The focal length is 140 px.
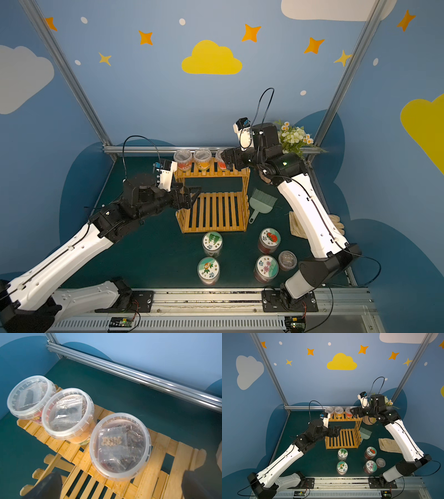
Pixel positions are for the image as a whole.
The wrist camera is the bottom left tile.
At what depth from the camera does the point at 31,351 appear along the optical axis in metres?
0.686

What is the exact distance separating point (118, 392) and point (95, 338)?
0.775 ft

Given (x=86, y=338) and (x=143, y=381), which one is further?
(x=86, y=338)

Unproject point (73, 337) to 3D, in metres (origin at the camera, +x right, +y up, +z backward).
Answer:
(-0.177, 0.354, -0.638)

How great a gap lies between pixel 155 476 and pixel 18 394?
0.236 meters

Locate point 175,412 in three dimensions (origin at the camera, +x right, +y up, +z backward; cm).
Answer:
(25.8, 1.5, -52.4)

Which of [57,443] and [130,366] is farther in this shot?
[130,366]

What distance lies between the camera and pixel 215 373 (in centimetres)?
38.8

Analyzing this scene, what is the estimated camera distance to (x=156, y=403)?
0.556 m

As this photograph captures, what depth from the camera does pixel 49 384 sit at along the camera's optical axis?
214 millimetres

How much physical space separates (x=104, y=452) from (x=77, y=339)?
25.00 inches

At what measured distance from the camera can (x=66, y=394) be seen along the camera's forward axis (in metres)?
0.202

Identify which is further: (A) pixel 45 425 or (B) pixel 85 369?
(B) pixel 85 369

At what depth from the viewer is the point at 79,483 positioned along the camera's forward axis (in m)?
0.460

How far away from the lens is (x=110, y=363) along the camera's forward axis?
0.595 meters

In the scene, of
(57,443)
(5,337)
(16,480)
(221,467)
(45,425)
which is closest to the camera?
(45,425)

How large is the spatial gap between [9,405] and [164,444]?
236 millimetres

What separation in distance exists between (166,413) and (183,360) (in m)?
0.197

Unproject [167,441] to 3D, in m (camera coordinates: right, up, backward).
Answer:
(0.089, -0.037, -0.210)

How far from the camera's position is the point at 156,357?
466mm

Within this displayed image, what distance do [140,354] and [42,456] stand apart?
52.0 centimetres

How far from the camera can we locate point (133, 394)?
23.48 inches

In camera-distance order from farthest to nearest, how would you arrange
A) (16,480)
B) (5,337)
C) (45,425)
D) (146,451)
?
(5,337)
(16,480)
(45,425)
(146,451)
